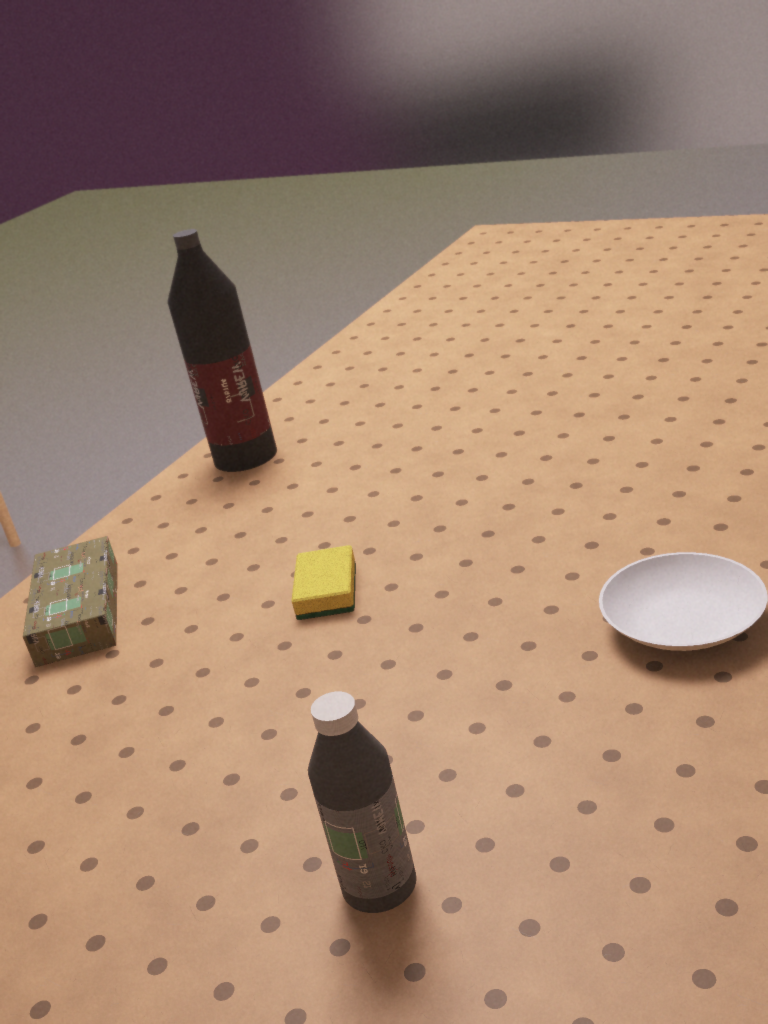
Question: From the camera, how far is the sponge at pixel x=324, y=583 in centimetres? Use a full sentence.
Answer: In camera coordinates, the sponge at pixel x=324, y=583 has a depth of 115.7 centimetres.

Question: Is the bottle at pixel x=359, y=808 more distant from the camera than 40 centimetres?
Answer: Yes

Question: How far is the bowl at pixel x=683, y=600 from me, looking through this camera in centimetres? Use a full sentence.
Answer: The picture puts the bowl at pixel x=683, y=600 at a depth of 105.5 centimetres.

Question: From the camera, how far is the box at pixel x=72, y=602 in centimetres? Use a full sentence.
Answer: From where the picture was taken, the box at pixel x=72, y=602 is about 118.8 centimetres away.

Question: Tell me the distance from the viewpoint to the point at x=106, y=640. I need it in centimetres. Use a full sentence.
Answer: The distance from the camera to the point at x=106, y=640 comes out to 116.9 centimetres.

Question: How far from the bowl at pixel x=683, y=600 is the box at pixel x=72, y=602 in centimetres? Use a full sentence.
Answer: Measured in 3D, the distance from the box at pixel x=72, y=602 to the bowl at pixel x=683, y=600 is 62.6 centimetres.

